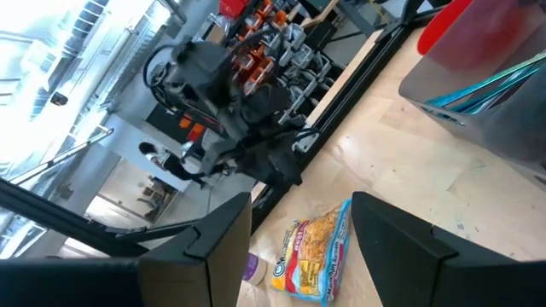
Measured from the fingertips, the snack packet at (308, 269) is 10.2 in away.
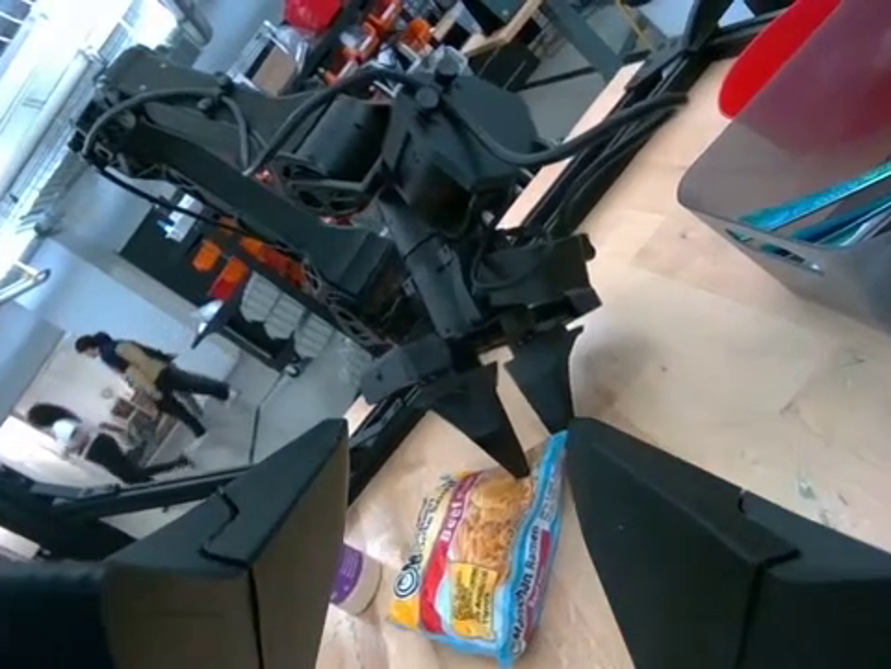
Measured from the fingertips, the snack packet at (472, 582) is 10.1 in away.
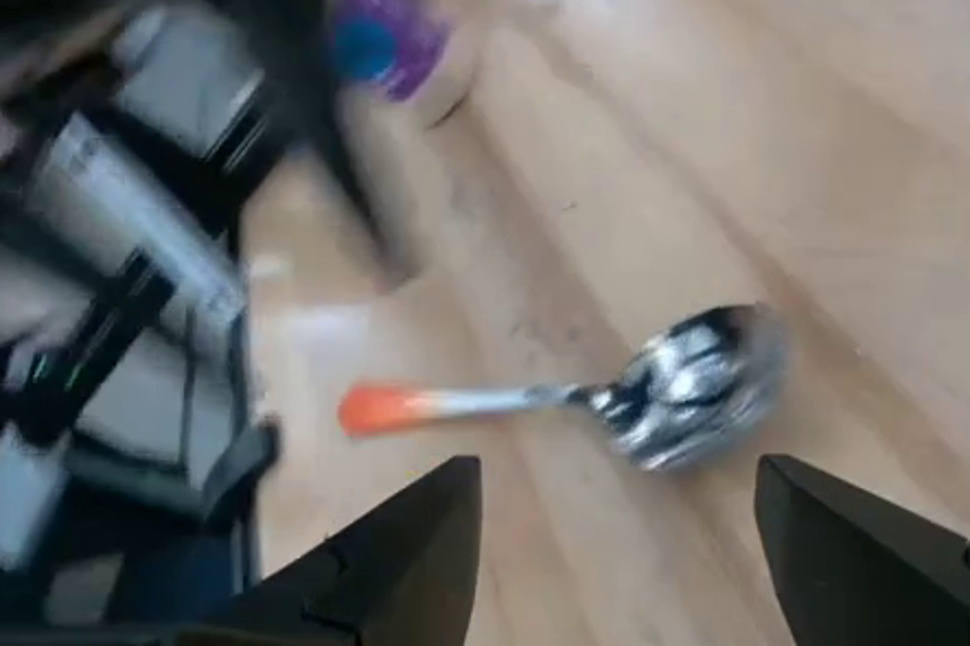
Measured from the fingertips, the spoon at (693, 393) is 2.3 in away.
